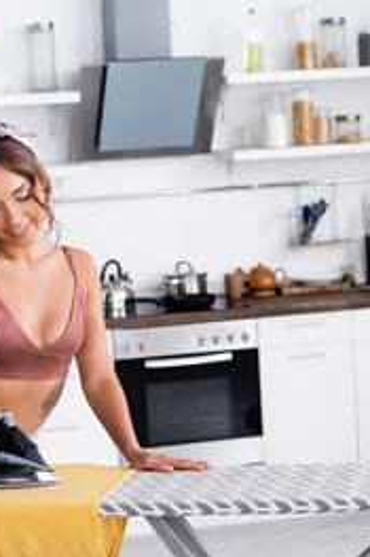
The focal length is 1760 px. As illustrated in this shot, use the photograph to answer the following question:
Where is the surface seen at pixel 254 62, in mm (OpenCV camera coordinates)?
(297, -918, 7563)

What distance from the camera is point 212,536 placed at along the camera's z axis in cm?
691

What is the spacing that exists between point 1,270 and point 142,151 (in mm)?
4035

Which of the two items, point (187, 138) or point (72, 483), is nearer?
point (72, 483)

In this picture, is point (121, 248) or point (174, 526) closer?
point (174, 526)

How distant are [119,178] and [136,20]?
691 mm

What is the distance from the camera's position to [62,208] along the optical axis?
7.50m

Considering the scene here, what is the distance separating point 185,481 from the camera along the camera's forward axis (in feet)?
10.2

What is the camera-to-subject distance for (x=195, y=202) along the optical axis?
7681 mm

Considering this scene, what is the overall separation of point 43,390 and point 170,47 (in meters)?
4.07

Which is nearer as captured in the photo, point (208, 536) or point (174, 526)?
point (174, 526)

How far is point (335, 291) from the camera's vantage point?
7.57m

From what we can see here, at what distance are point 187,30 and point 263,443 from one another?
1840 millimetres

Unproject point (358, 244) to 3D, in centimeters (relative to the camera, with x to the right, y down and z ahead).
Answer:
(77, -15, 789)

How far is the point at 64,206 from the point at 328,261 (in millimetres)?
1230

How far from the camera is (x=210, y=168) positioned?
303 inches

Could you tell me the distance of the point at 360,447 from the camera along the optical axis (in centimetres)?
717

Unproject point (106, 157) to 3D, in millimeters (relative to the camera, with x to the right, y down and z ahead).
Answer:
(-329, -506, 7431)

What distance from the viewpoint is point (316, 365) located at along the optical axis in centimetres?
712

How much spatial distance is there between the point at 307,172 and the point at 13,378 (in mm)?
4509

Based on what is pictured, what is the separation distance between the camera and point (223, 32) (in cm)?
769
